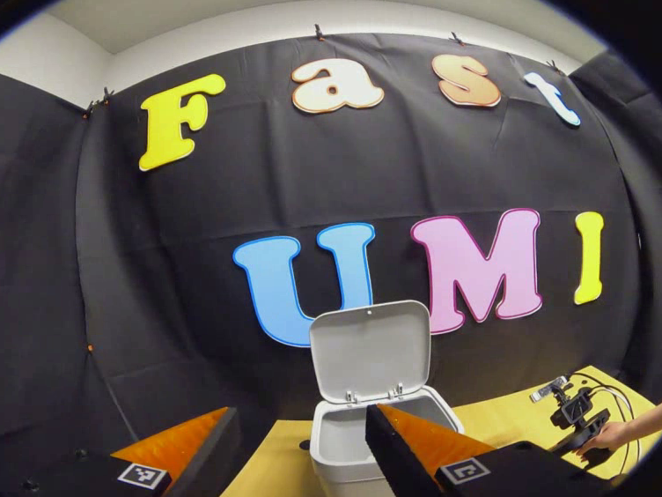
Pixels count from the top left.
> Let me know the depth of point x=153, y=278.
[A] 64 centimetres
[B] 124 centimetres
A
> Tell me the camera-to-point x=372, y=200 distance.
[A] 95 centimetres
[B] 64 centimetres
B
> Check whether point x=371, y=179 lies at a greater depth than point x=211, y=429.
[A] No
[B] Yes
B
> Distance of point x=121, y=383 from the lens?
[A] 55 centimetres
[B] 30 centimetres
A
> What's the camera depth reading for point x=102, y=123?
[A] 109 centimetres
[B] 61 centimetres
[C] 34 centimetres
B
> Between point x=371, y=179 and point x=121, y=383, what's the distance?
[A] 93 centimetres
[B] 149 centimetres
A
